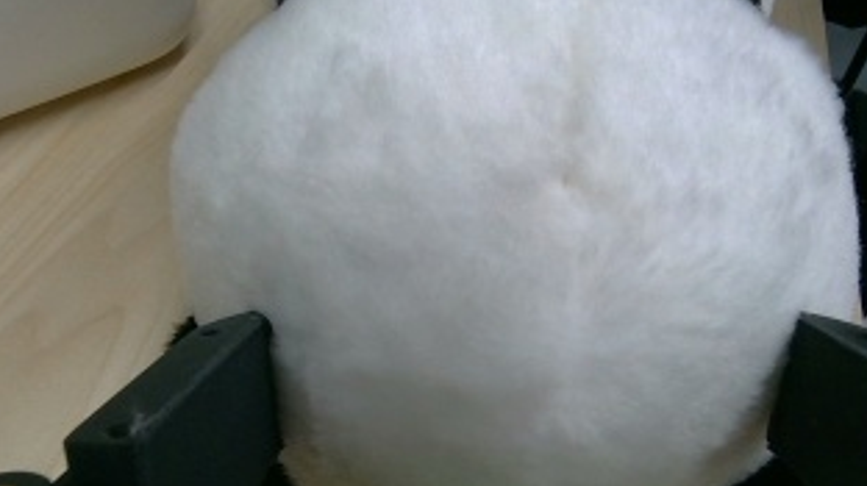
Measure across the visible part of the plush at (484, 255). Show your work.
Real size ≈ 10.2 cm
Endpoints: (182, 255), (857, 255)
Size in pixels = 857 − 182 = 675 px
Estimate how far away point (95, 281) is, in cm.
18.0
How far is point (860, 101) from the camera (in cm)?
133.0
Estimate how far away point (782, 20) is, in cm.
31.2
